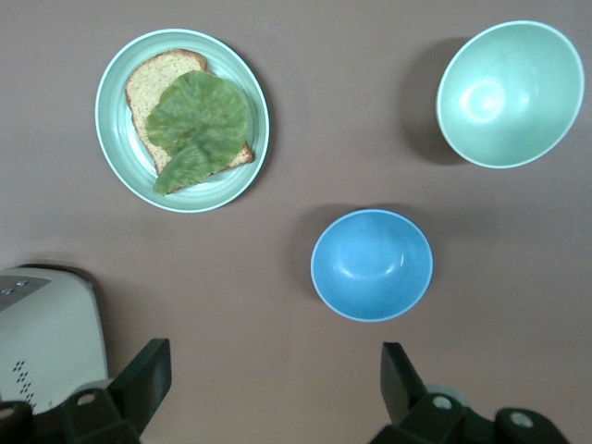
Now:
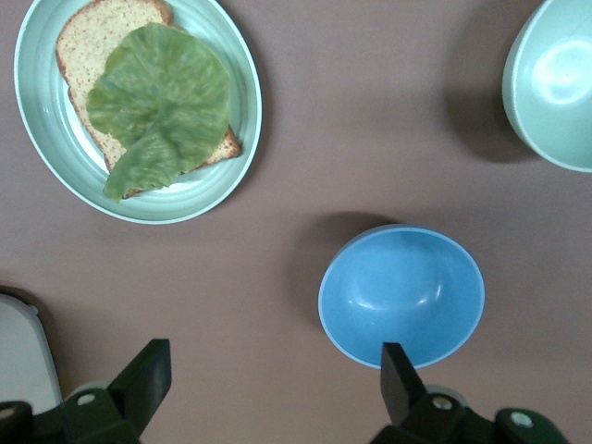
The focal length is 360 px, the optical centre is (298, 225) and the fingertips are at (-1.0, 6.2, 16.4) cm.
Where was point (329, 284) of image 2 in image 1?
[318, 255]
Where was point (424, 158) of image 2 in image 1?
[387, 162]
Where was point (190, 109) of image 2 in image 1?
[218, 128]
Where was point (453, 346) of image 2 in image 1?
[411, 302]
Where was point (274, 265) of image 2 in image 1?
[277, 245]
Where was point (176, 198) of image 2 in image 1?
[205, 194]
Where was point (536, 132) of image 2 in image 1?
[464, 142]
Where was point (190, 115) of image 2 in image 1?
[218, 132]
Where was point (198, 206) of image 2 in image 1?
[221, 199]
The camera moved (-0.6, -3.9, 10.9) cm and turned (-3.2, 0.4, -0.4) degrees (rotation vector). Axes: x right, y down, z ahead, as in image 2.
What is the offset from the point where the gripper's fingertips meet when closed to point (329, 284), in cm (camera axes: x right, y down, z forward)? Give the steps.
Match in image 1: (318, 255)
Lens distortion: small
Corrected for the turn = (318, 255) rotated by (3.2, -0.4, 0.4) degrees = (315, 235)
Disparity in y = 235 − 284 = -49 px
Pixels from centre = 235 − 225 = 10 px
Depth = (focal length × move down − pixels from centre × move ahead) ÷ disparity = (360 × (-3.9) − 10 × 10.9) ÷ (-49) = (-1404 − 109) ÷ (-49) = -1513 ÷ (-49) = 30.9 cm
Right of the camera = (x − centre x) × depth ÷ focal length = (329 − 298) × 30.9 ÷ 360 = 2.7 cm
Down from the camera = (y − centre y) × depth ÷ focal length = (284 − 225) × 30.9 ÷ 360 = 5.1 cm
Offset = (right, down, depth) − fingertips = (2.7, 5.1, 30.9) − (-1.0, 6.2, 16.4) = (3.7, -1.1, 14.5) cm
Between the fingers? no
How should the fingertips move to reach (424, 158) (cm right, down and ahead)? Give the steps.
Match in image 1: (387, 162)
Lens distortion: small
Corrected for the turn = (387, 162) rotated by (3.2, -0.4, 0.4) degrees = (386, 142)
Disparity in x = 386 − 424 = -38 px
Pixels from centre = 386 − 298 = 88 px
Depth = (focal length × move right − pixels from centre × move ahead) ÷ disparity = (360 × (-0.6) − 88 × 10.9) ÷ (-38) = (-216 − 959.2) ÷ (-38) = -1175.2 ÷ (-38) = 30.9 cm
Right of the camera = (x − centre x) × depth ÷ focal length = (424 − 298) × 30.9 ÷ 360 = 10.8 cm
Down from the camera = (y − centre y) × depth ÷ focal length = (158 − 225) × 30.9 ÷ 360 = -5.8 cm
Offset = (right, down, depth) − fingertips = (10.8, -5.8, 30.9) − (-1.0, 6.2, 16.4) = (11.8, -12.0, 14.5) cm
Between the fingers? no
